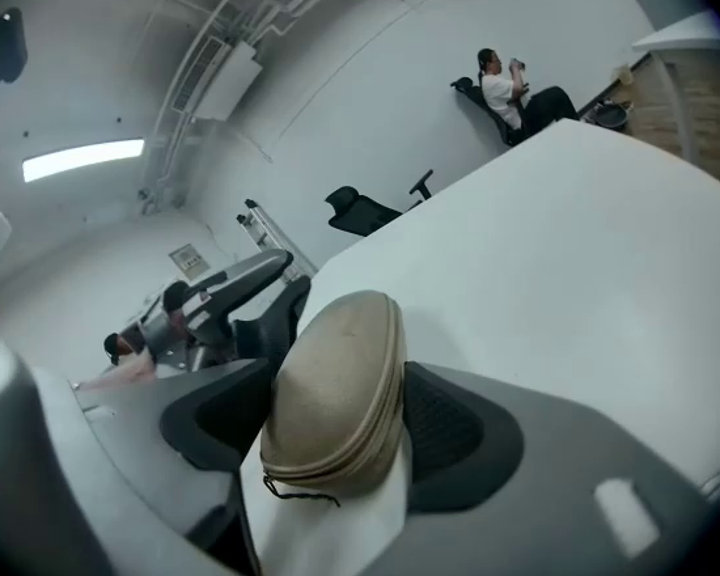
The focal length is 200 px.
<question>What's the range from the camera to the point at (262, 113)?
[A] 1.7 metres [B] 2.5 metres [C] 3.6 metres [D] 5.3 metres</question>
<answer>[A]</answer>
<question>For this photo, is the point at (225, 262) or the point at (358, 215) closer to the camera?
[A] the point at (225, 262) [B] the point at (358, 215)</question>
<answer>[B]</answer>
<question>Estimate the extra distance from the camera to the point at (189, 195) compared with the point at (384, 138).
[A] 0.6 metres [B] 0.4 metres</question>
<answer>[A]</answer>
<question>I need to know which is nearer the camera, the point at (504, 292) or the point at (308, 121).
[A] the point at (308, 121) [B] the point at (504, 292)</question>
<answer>[B]</answer>
